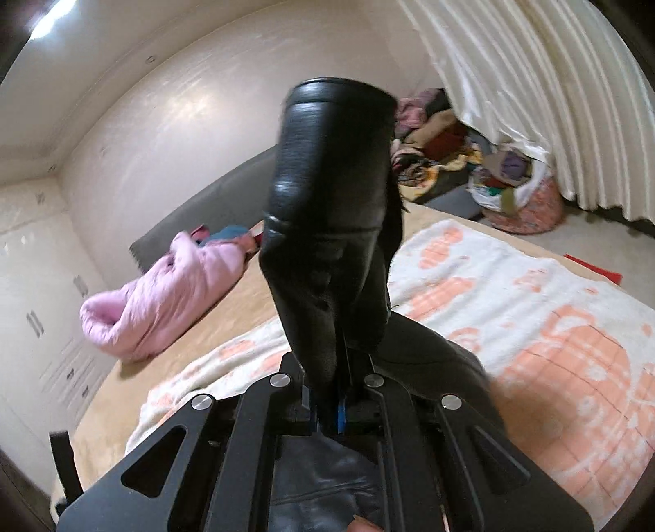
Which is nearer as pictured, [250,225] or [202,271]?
[202,271]

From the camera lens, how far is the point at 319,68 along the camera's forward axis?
1.693 m

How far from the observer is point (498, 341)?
270 mm

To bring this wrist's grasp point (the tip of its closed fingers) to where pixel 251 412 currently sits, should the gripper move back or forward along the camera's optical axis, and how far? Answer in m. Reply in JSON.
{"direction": "back", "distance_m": 0.067}

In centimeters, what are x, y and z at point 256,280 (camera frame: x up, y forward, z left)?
(-5.6, 105.6, 29.7)

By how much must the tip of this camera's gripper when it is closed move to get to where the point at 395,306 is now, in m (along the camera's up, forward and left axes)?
(-0.036, 0.325, -0.130)

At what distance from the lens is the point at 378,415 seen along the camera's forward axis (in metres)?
0.066

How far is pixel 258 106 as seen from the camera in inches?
69.04

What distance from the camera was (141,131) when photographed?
1.621 m

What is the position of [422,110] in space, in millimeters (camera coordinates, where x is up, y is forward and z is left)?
(993, 1277, -609)

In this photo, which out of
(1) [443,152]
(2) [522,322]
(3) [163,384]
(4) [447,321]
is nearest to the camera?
(2) [522,322]

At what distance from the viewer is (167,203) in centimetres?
187.7

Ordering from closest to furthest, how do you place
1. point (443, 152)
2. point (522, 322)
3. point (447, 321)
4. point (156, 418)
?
point (522, 322) → point (447, 321) → point (156, 418) → point (443, 152)

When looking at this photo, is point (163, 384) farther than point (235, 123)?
No

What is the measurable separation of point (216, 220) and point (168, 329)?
45.95 inches

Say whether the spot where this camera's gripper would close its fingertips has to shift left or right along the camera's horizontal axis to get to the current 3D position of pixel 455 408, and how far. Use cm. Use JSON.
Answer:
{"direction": "right", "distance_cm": 3.9}

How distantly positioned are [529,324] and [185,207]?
2235mm

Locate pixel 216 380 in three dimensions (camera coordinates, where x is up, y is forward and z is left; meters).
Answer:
(-0.267, 0.514, 0.260)

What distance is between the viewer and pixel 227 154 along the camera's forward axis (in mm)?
1852

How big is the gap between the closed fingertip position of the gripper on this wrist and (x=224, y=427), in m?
0.075

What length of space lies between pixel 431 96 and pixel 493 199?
2.805 feet

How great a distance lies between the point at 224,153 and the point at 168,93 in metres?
0.921

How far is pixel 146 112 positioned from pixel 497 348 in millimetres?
2802

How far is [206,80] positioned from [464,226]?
7.711ft

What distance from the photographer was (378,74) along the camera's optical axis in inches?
69.19

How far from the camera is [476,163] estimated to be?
1.280 metres

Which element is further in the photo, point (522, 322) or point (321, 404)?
point (522, 322)
